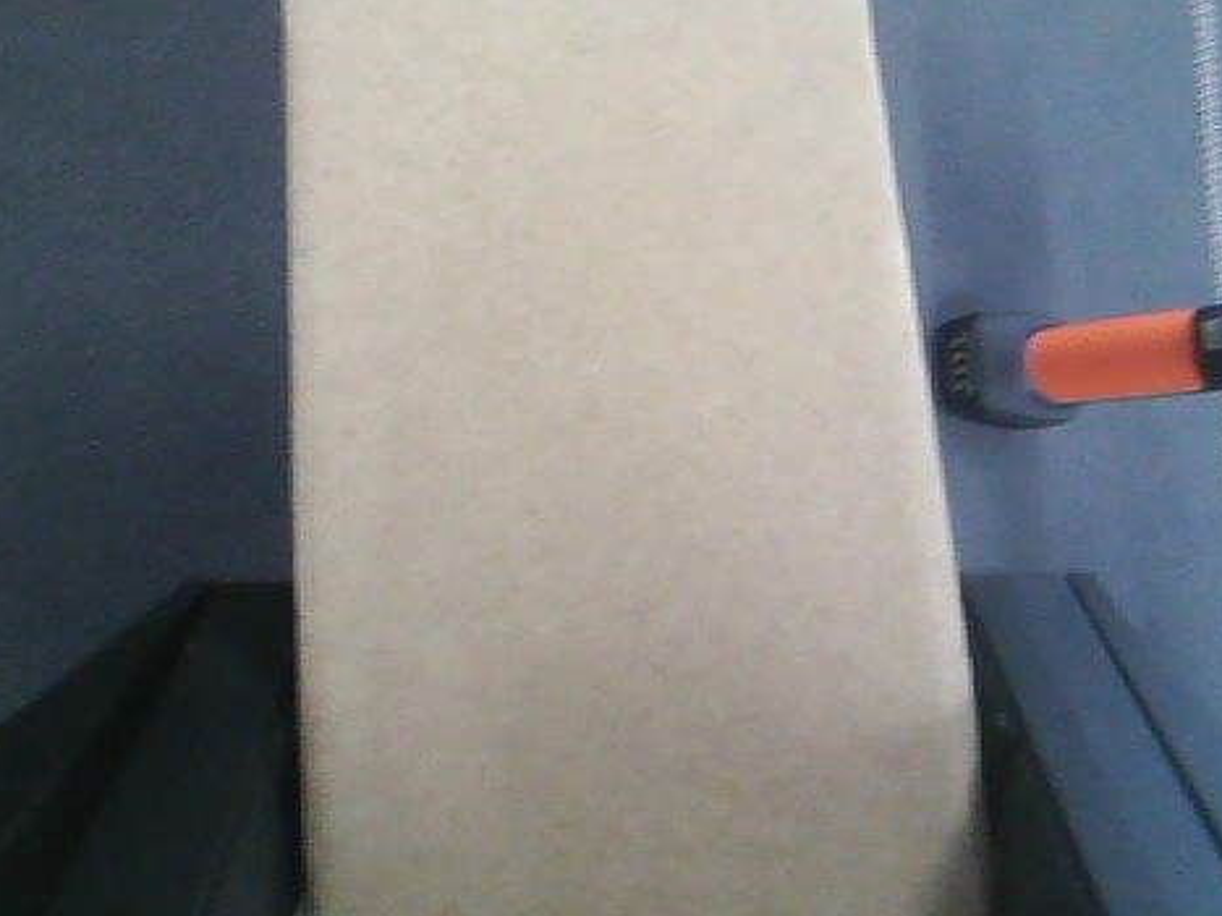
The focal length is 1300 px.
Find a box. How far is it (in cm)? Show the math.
Location: (600, 380)
Edges: (295, 365), (919, 338)
Span in pixels = √((919 - 295)² + (365 - 338)²) = 625 px
Real span ≈ 4.3 cm
Distance = focal length × real span / span in pixels = 1300 × 4.3 / 625 = 8.9 cm
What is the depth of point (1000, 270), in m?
0.447
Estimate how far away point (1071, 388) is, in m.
0.400
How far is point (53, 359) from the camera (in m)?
0.238
